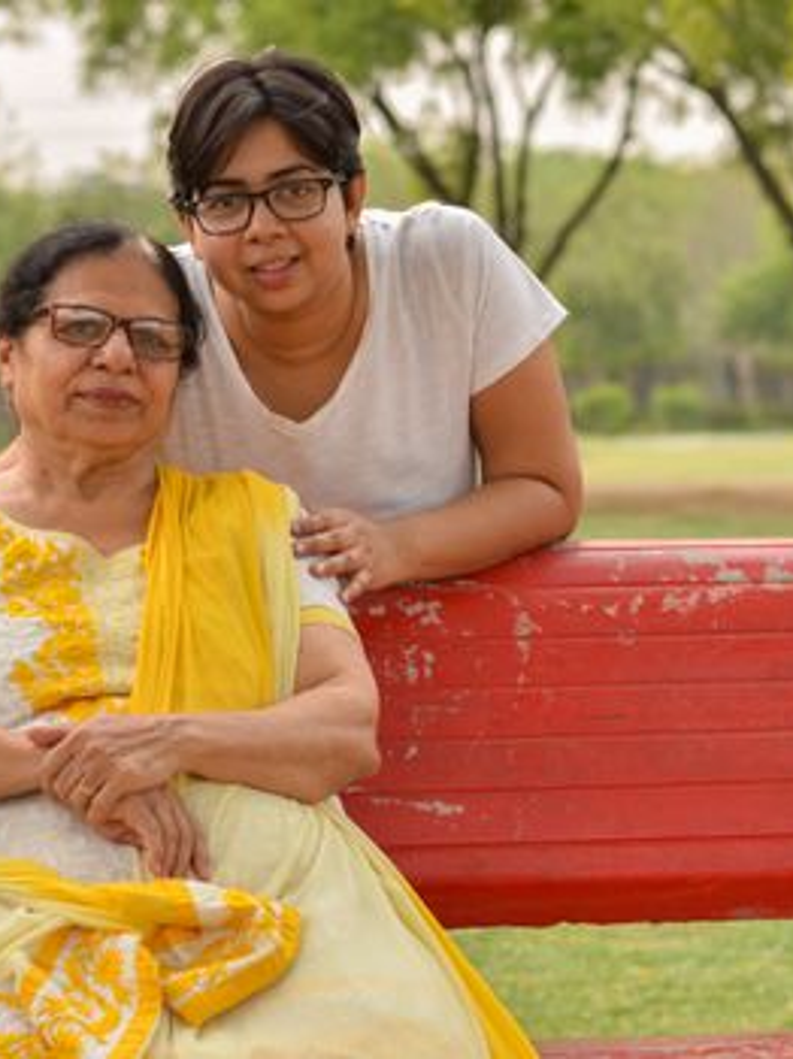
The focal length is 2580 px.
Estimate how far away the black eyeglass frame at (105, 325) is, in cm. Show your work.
Edges: (37, 316), (189, 341)
True size: about 18.6 cm
Size in the image = sqrt((189 - 37)^2 + (341 - 316)^2) = 154 px
Depth = focal length * true size / size in the image = 2580 * 18.6 / 154 = 311.6 cm
